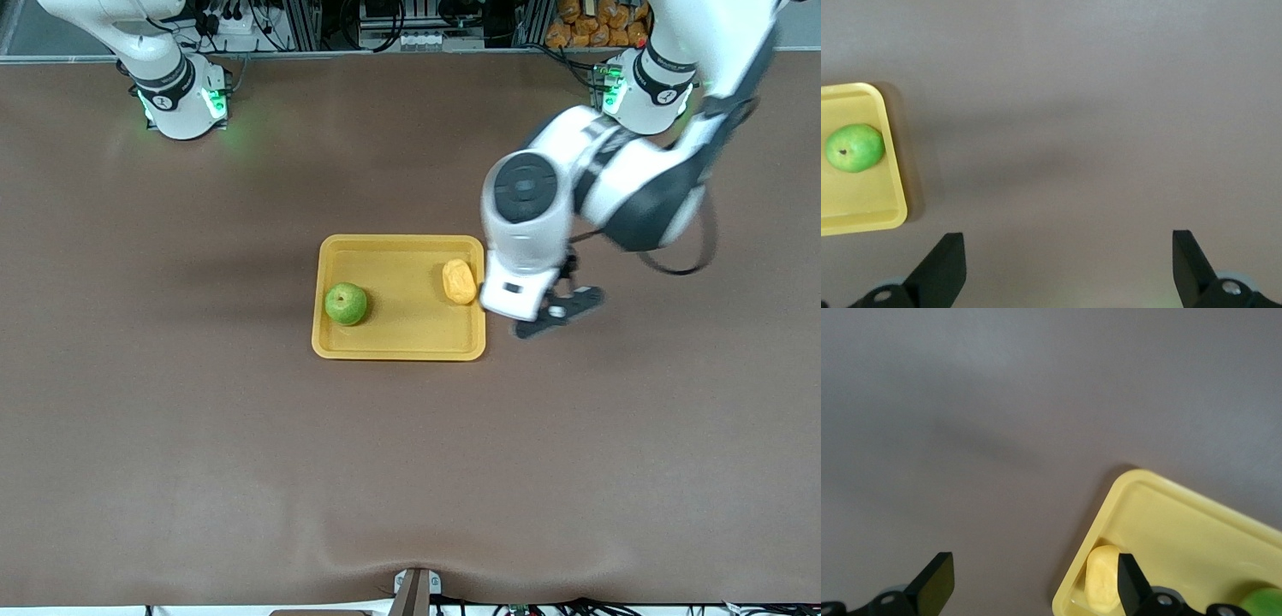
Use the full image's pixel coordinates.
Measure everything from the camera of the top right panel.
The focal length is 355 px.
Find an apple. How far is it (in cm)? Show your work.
Location: (854, 146)
Opposite edges: (852, 124), (857, 172)
Apparent size = sqrt((857 - 852)**2 + (172 - 124)**2) = 48 px
Actual size ~ 8.0 cm
Depth = focal length * actual size / apparent size = 355 * 8.0 / 48 = 59.2 cm
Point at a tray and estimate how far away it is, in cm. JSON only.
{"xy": [853, 213], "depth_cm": 63.9}
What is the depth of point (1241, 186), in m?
0.625
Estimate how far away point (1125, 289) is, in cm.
66.9
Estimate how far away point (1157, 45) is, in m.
0.580
